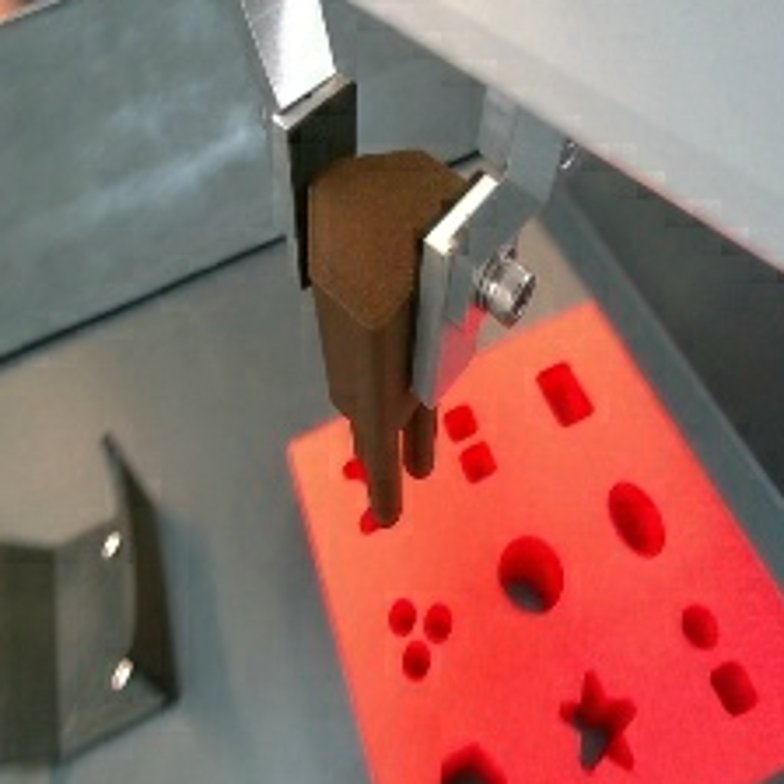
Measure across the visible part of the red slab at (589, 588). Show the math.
Actual span: about 22.9 cm
Edge pixels: (354, 699), (734, 521)
Span in the image = sqrt((734 - 354)^2 + (699 - 521)^2) = 420 px
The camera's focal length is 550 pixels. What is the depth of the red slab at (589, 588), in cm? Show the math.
Depth = focal length * actual span / span in the image = 550 * 22.9 / 420 = 30.0 cm
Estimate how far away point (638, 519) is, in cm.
33.4
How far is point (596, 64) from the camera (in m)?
0.07
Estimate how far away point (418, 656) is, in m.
0.31
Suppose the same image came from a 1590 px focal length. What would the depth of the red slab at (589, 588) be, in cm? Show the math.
Depth = focal length * actual span / span in the image = 1590 * 22.9 / 420 = 86.7 cm
